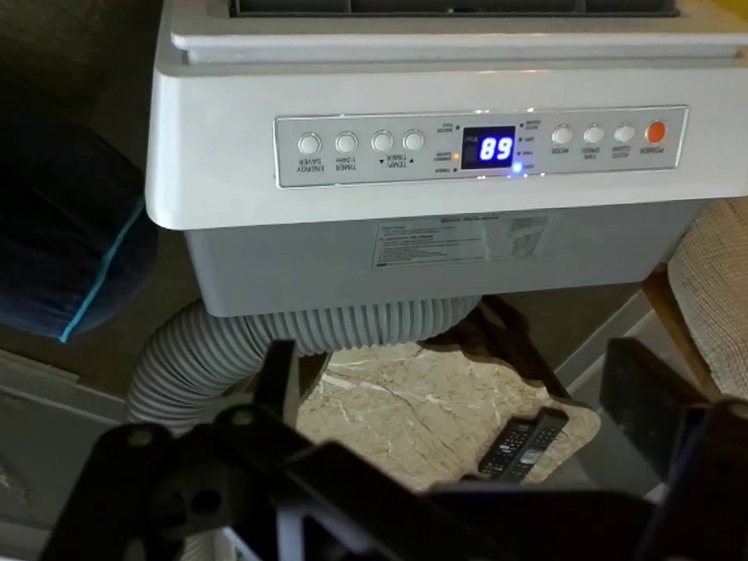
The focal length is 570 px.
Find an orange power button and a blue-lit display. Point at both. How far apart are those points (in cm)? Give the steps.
Orange power button: at (656, 131), depth ≈ 43.9 cm
Blue-lit display: at (489, 141), depth ≈ 41.7 cm
Offset across the image ≈ 13.4 cm
Depth offset = 43.9 − 41.7 = 2.2 cm
Total distance = √(offset across the image² + depth offset²) = √(13.4² + 2.2²) = 13.6 cm
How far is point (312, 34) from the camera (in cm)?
37.9
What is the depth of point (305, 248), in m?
0.459
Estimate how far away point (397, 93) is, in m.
0.393
